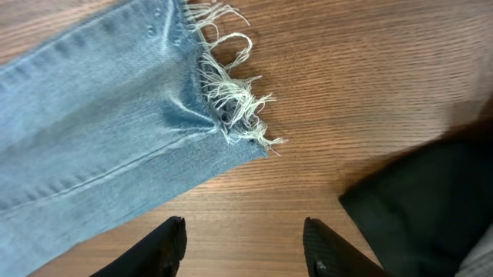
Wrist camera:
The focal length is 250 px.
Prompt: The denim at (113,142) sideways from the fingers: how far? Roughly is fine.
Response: From here, 0.10 metres to the left.

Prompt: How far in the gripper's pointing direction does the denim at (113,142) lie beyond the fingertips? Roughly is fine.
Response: 0.11 metres in the pointing direction.

